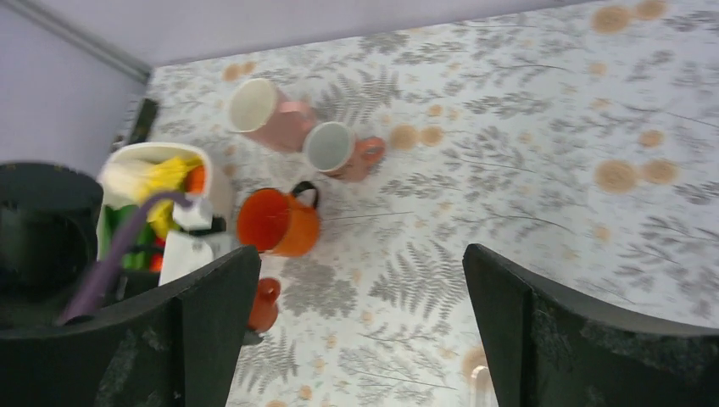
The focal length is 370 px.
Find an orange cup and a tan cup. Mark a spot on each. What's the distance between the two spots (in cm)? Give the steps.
Orange cup: at (278, 222), depth ≈ 55.0 cm
Tan cup: at (273, 119), depth ≈ 49.0 cm
Difference across the image ≈ 14.1 cm
Depth difference = 55.0 − 49.0 = 6.0 cm
Total distance = √(difference across the image² + depth difference²) = √(14.1² + 6.0²) = 15.3 cm
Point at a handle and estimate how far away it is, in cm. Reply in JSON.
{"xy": [305, 186], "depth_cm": 48.6}
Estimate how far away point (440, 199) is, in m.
0.483
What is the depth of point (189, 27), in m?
0.655
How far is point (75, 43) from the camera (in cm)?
70.8
